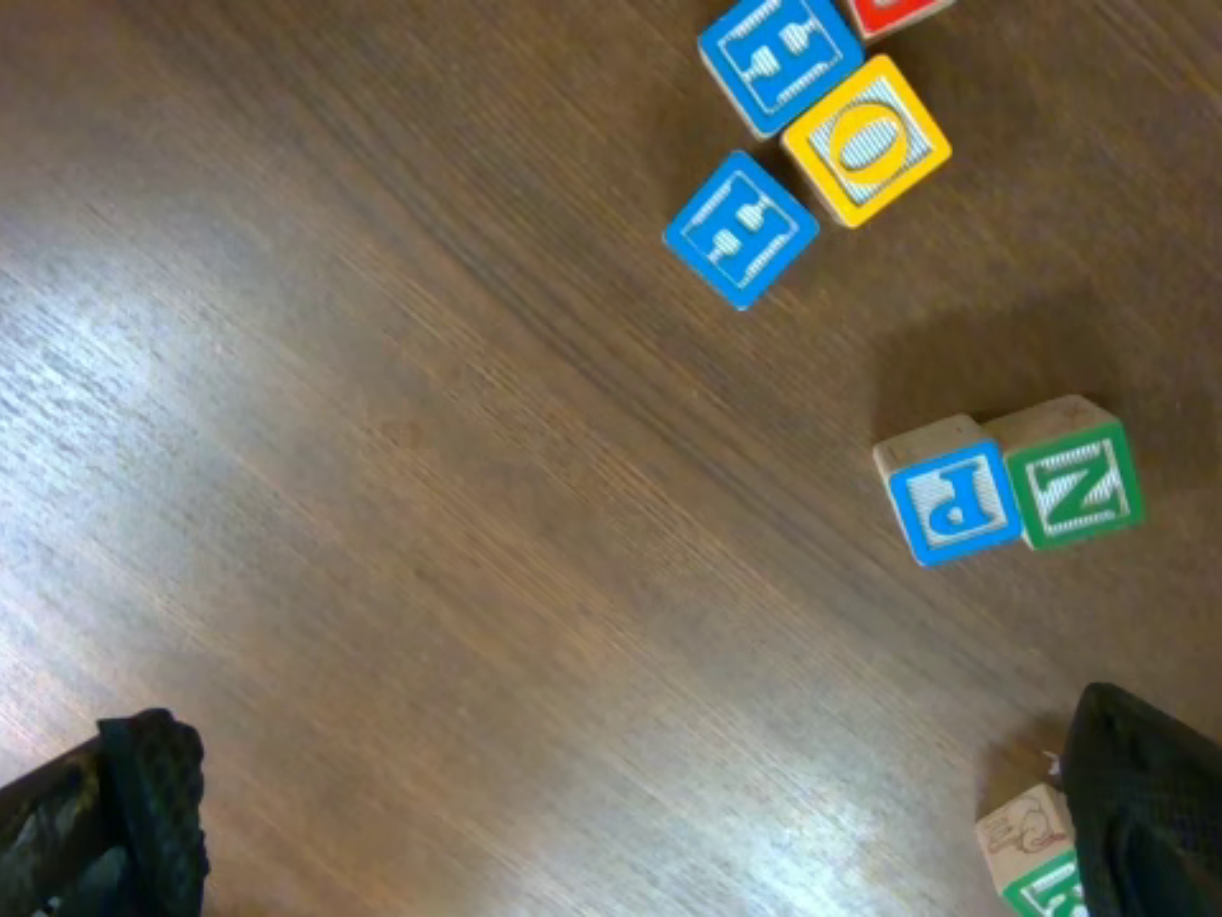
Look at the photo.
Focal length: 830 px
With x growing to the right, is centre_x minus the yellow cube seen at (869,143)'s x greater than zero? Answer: no
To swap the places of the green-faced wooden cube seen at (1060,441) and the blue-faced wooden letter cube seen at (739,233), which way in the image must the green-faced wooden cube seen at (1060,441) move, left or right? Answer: left
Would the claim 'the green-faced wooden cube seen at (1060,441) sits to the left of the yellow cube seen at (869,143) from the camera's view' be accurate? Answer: no
